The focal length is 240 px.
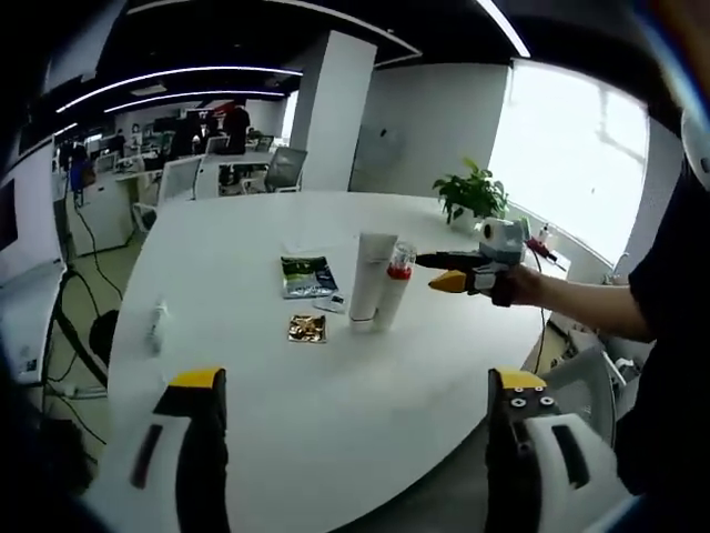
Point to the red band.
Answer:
[399, 271]

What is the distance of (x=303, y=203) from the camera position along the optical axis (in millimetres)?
988

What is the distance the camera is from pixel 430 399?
30.7 cm

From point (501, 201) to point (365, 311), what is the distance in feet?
3.386

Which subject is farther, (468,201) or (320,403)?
(468,201)

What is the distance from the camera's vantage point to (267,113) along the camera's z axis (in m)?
4.446

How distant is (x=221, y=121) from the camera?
295.1 cm

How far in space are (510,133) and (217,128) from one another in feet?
14.258

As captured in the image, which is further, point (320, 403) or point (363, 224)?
point (363, 224)

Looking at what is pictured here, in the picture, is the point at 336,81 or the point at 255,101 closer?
the point at 336,81

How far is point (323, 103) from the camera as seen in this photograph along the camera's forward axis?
232.7 cm

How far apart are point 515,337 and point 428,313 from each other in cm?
23.9

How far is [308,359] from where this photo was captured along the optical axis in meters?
0.340

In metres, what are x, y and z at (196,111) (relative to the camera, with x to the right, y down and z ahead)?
(-2.925, -2.783, 2.734)

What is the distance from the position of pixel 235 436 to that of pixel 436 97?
3.468m

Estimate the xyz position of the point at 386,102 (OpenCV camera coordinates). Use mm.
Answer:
(426, -2566, 3006)

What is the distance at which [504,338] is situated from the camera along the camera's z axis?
450mm

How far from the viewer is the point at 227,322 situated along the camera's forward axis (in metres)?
0.363
